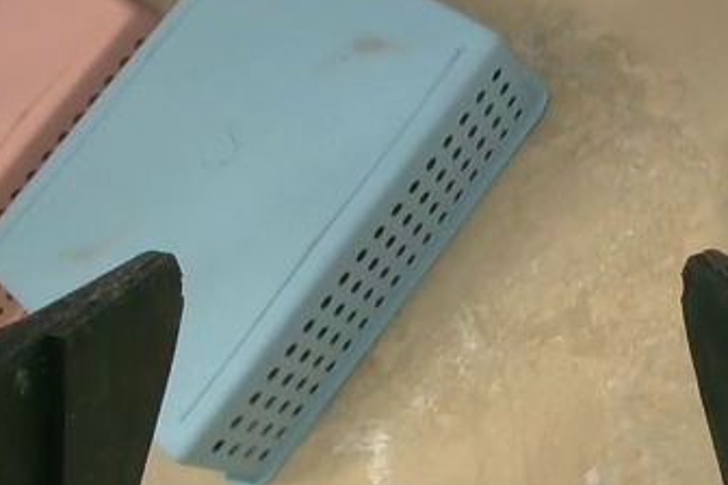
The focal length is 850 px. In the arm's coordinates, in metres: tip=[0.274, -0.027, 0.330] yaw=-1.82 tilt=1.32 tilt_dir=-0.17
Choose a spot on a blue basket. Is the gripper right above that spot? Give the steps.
Blue basket: pixel (315, 120)
Where the gripper would land: (617, 453)
Gap right in the picture: about -0.135 m
Gap up in the picture: about 0.164 m
Picture right, in the arm's axes = (cos(yaw), sin(yaw)) = (cos(-1.82), sin(-1.82)) = (-0.247, -0.969)
Picture up, in the arm's axes = (-sin(yaw), cos(yaw)) = (0.969, -0.247)
Move = gap right * picture right + gap up * picture up = -0.135 * (-0.247, -0.969) + 0.164 * (0.969, -0.247) = (0.192, 0.090) m
New position = tip + move = (0.274, -0.027) + (0.192, 0.090) = (0.466, 0.063) m
Length of the move = sqrt(0.192^2 + 0.090^2) = 0.212 m
Lined up (within 0.02 m)? 0.212 >= 0.02, so no
